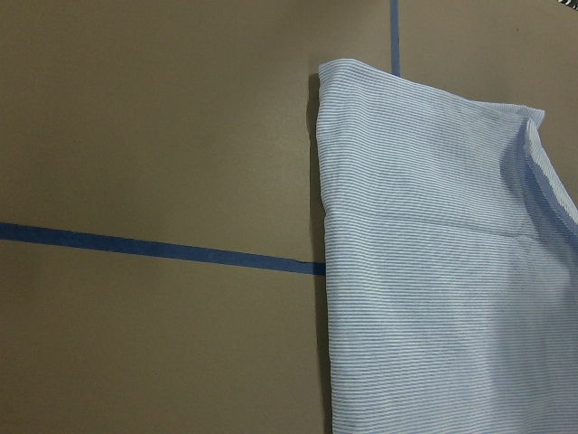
[request] What's the distance from my viewpoint to the point at [353, 180]? (Unit: cm)
[reply] 33.3 cm
[request] Range to the point at [443, 392]? (Unit: cm)
[reply] 32.7 cm
[request] Which lies at the greater depth: the point at [207, 133] or the point at [376, 126]?
[reply] the point at [376, 126]
[request] What is the Euclidean distance between the point at [537, 60] and the point at [207, 133]? (Unit: cm)
[reply] 41.8 cm
[request] Quick one: the point at [502, 378] nearer the lens than the point at [272, 334]?
[reply] no
